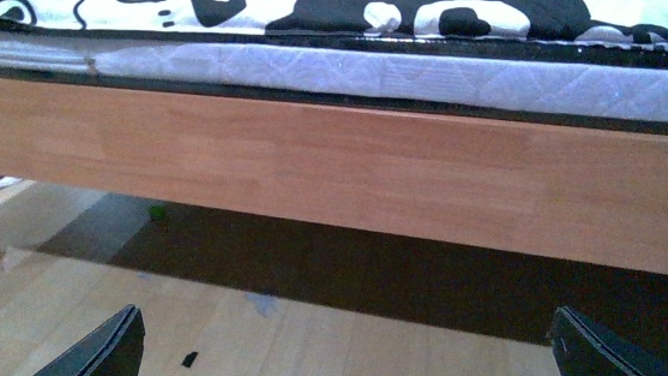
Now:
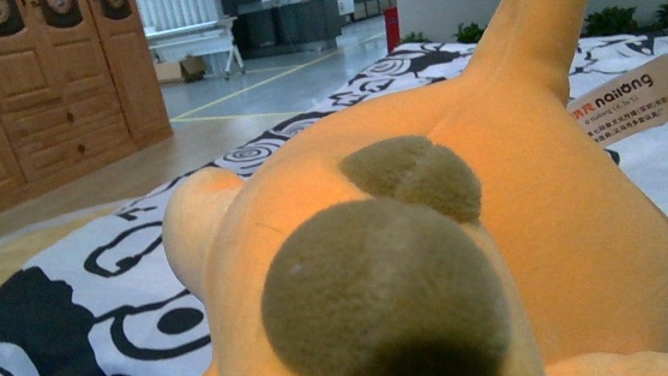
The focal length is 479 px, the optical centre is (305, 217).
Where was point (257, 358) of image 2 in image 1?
moved
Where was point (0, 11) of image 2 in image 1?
out of view
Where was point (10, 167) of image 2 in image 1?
out of view
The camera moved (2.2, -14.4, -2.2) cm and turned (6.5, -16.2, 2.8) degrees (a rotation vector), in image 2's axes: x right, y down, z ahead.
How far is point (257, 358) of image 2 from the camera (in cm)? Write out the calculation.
Same point in image 1: it moved, so can't triangulate
Estimated depth ≈ 7.1 cm
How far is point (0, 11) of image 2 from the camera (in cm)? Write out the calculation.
Same point in image 1: out of view, so can't triangulate
Estimated depth ≈ 251.2 cm
